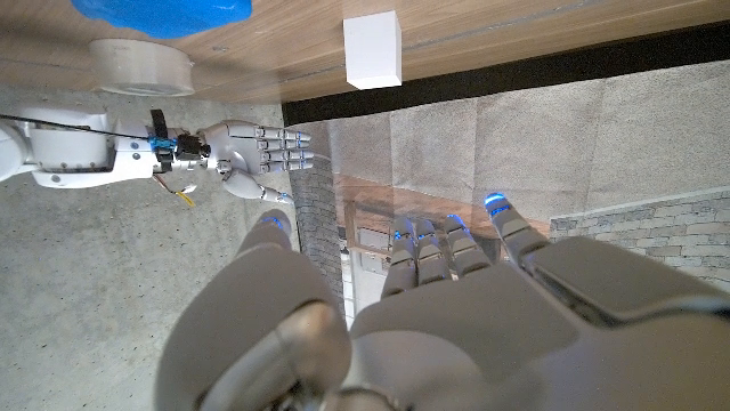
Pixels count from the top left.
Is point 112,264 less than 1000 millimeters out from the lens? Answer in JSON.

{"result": true}

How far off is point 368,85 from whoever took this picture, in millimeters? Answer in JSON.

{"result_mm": 359}

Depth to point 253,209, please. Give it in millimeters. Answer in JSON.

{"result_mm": 1011}

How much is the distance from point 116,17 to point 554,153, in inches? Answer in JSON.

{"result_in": 26.8}

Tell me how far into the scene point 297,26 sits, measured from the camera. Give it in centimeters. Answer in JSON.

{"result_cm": 32.8}

